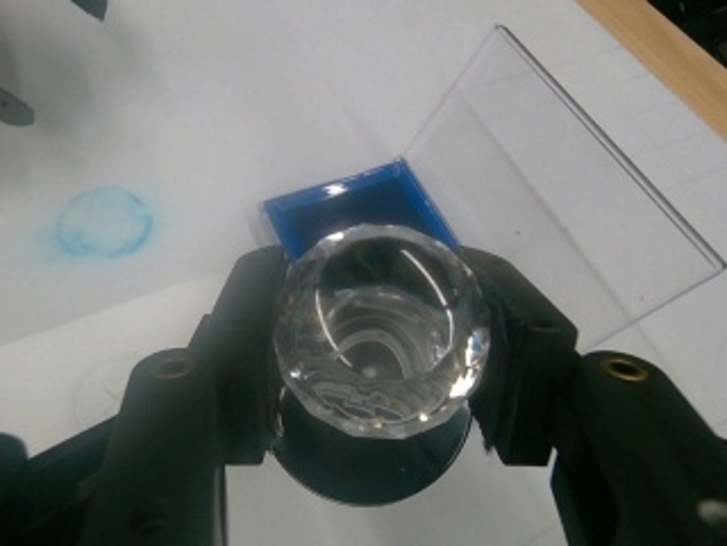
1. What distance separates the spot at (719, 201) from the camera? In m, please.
0.323m
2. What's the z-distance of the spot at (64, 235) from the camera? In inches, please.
9.6in
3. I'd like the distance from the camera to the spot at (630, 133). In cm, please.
34.3cm
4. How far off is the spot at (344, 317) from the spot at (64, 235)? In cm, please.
21.7cm
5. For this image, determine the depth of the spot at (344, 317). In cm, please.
8.9cm
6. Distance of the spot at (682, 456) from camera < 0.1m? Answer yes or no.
Yes
